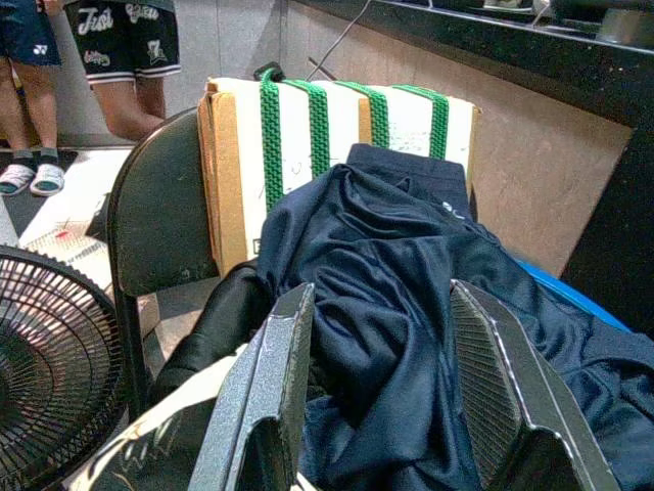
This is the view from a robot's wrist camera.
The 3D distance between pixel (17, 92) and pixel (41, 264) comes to 54.1 in.
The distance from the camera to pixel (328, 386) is 9.4 in.
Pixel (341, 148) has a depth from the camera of 13.5 in.
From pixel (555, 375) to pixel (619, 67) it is 17.0 in.
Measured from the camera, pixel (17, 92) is 56.7 in away.
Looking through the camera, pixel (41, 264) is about 17.8 in away.
